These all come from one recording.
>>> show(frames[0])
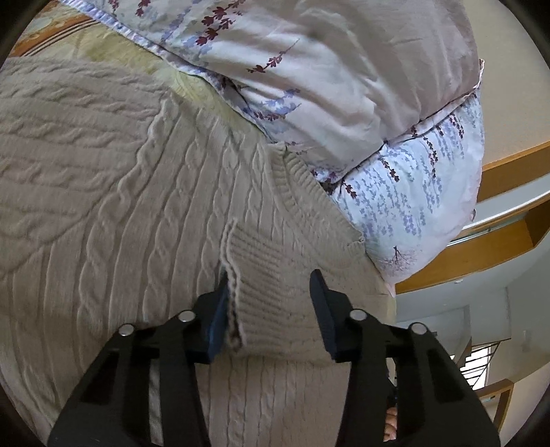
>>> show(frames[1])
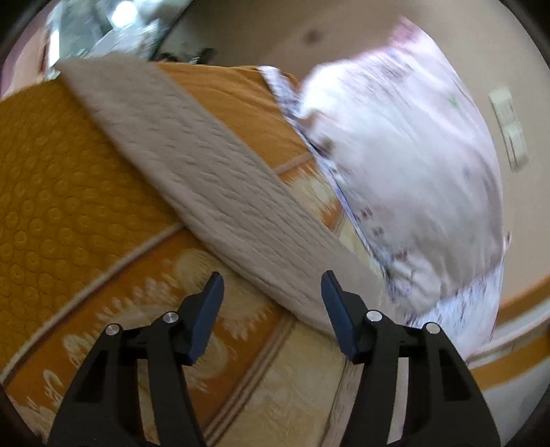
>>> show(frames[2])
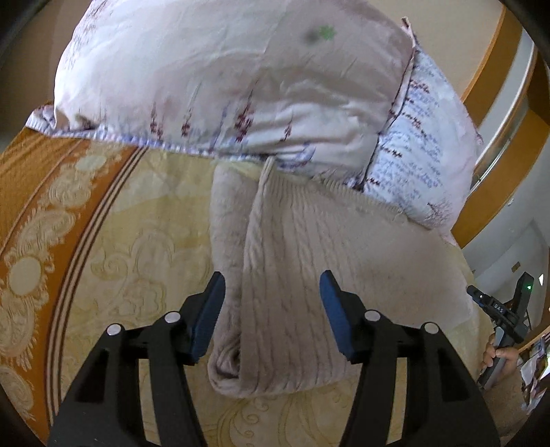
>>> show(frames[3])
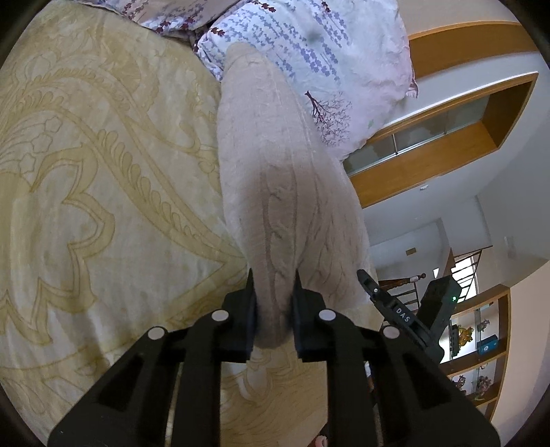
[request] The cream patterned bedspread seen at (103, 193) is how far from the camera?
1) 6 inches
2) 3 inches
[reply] 2)
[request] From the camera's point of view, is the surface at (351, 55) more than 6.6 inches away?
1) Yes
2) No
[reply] 1)
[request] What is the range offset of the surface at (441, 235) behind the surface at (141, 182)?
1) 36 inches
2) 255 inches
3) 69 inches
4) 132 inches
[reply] 4)
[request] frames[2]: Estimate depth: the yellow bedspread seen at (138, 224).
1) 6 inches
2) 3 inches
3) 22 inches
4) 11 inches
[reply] 1)
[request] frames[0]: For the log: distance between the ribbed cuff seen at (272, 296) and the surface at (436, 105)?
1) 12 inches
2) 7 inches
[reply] 1)
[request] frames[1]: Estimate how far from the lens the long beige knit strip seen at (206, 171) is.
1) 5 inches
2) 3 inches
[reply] 1)
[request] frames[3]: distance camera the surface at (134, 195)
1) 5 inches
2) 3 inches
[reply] 2)
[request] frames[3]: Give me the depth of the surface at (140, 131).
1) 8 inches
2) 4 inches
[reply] 2)
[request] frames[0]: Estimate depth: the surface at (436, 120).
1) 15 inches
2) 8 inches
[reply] 2)
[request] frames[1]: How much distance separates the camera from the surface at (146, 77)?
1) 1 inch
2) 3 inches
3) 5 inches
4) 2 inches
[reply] 3)
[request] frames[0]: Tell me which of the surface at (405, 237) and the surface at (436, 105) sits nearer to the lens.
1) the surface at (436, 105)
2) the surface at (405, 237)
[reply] 1)
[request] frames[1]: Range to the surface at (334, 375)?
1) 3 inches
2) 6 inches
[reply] 2)
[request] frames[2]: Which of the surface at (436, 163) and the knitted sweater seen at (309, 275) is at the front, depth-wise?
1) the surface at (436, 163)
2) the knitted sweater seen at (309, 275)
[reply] 2)
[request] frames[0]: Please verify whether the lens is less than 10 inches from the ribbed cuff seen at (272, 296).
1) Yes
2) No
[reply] 1)
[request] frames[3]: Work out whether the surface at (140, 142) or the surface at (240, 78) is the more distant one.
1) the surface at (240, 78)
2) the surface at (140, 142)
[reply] 1)
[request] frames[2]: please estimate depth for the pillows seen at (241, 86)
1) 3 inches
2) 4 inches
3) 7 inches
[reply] 3)
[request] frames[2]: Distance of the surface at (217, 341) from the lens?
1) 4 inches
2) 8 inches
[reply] 1)
